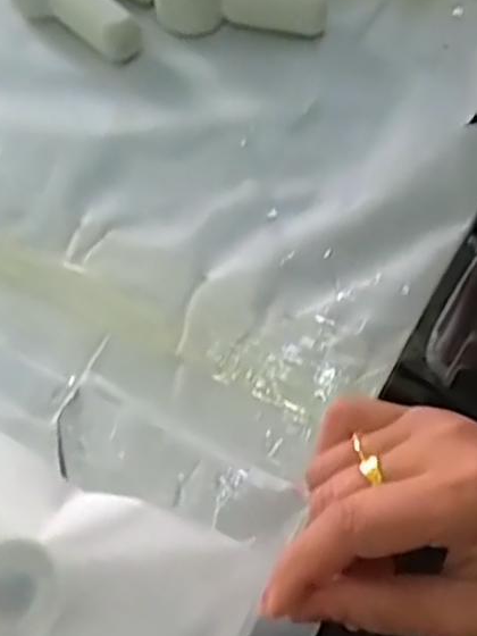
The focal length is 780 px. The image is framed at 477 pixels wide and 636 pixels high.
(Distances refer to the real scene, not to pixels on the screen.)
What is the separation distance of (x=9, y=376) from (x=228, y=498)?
12.9cm

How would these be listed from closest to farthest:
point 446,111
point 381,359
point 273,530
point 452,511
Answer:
point 452,511, point 273,530, point 381,359, point 446,111

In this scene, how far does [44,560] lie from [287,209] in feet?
0.76

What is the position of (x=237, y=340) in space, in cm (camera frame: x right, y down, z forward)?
(0.0, 1.1, 40.1)

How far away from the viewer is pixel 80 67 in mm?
502

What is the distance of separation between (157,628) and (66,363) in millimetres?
142

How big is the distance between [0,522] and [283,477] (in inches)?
4.95

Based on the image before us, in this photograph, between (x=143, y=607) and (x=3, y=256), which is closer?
(x=143, y=607)

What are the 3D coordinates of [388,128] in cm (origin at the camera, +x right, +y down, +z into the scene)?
(9.0, -11.3, 47.1)

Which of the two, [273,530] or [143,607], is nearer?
[143,607]

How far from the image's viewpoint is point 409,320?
15.64 inches

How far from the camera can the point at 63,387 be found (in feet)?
1.28

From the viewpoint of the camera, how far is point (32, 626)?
30.5cm

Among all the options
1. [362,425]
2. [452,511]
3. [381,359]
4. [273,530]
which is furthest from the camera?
[381,359]

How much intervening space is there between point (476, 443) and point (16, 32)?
0.41m

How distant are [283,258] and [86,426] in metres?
0.14

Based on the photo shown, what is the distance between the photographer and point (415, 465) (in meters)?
0.27

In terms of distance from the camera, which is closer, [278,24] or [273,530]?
[273,530]

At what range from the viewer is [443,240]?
422 mm

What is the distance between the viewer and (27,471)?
351 mm

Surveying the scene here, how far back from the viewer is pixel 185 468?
36.3cm

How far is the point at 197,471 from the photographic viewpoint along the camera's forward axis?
0.36 meters

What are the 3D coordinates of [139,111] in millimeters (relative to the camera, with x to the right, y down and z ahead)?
(-60, -125, 480)
